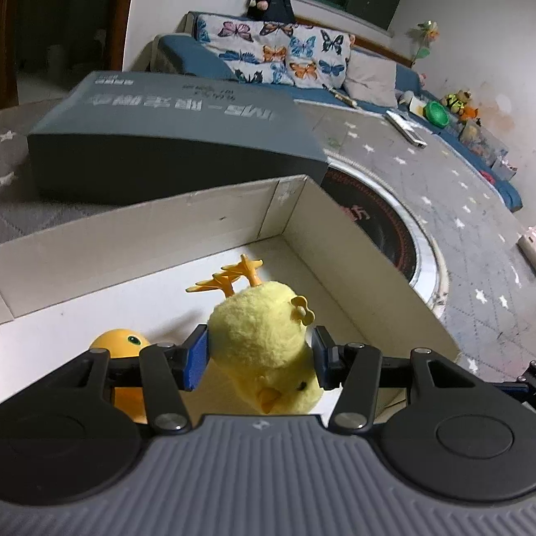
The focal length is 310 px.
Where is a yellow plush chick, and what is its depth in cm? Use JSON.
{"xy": [258, 345], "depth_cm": 12.6}
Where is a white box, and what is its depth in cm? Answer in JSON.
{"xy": [19, 308], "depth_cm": 16.2}
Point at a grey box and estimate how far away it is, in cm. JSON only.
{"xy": [127, 138], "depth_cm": 22.3}
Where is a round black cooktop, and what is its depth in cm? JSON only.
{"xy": [361, 203], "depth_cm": 38.1}
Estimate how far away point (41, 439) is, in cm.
4.4
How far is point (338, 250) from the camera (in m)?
0.24
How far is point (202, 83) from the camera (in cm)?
34.2
